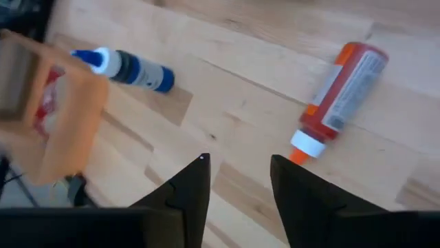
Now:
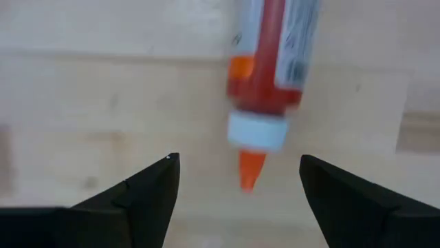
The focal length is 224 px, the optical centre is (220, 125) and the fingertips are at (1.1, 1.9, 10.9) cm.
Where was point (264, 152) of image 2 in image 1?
[307, 156]
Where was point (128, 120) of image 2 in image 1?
[246, 114]
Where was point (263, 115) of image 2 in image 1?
[312, 135]
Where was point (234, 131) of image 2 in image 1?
[294, 138]
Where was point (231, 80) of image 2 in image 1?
[303, 114]
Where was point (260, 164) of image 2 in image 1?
[303, 161]
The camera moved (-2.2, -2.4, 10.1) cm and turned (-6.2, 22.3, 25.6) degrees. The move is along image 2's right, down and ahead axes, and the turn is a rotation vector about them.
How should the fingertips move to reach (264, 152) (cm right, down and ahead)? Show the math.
Match in image 1: (307, 156)
Lens distortion: small
With the camera's turn undone = (307, 156) rotated by (6.2, -22.3, -25.6) degrees = (218, 112)
Disparity in x = 218 − 264 = -46 px
Pixels from centre = 218 − 220 = -2 px
Depth = (focal length × move right − pixels from centre × move ahead) / disparity = (224 × (-2.2) − (-2) × 10.1) / (-46) = (-492.8 − (-20.2)) / (-46) = -472.6 / (-46) = 10.3 cm
Right of the camera = (x − centre x) × depth / focal length = (264 − 220) × 10.3 / 224 = 2.0 cm
Down from the camera = (y − centre y) × depth / focal length = (152 − 125) × 10.3 / 224 = 1.2 cm
Offset = (right, down, depth) − fingertips = (2.0, 1.2, 10.3) − (1.1, 1.9, 10.9) = (0.9, -0.7, -0.6) cm
Would closing now pinch that exact spot? yes
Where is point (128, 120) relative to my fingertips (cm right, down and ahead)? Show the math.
Match in image 1: (246, 114)
Lens distortion: small
With the camera's turn undone = (246, 114) rotated by (6.2, -22.3, -25.6) degrees = (146, 98)
Disparity in y = 98 − 120 = -22 px
Pixels from centre = 98 − 125 = -27 px
Depth = (focal length × move down − pixels from centre × move ahead) / disparity = (224 × (-2.4) − (-27) × 10.1) / (-22) = (-537.6 − (-272.7)) / (-22) = -264.9 / (-22) = 12.0 cm
Right of the camera = (x − centre x) × depth / focal length = (128 − 220) × 12.0 / 224 = -4.9 cm
Down from the camera = (y − centre y) × depth / focal length = (120 − 125) × 12.0 / 224 = -0.3 cm
Offset = (right, down, depth) − fingertips = (-4.9, -0.3, 12.0) − (1.1, 1.9, 10.9) = (-6.0, -2.2, 1.1) cm
Would closing now pinch that exact spot? no
